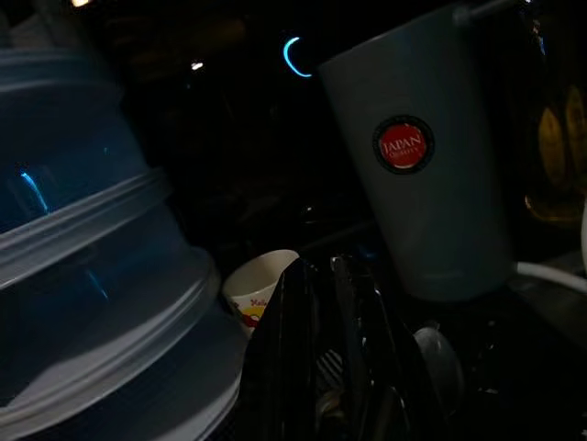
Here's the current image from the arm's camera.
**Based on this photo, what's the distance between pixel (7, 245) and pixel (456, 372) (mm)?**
301 millimetres

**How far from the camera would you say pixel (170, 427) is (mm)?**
302 millimetres

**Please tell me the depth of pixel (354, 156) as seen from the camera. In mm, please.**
325 millimetres

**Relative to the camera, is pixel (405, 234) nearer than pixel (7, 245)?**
No

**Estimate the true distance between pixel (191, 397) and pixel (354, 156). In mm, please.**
255 millimetres

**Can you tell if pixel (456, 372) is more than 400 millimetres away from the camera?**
No

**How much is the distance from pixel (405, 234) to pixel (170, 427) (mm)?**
254 millimetres

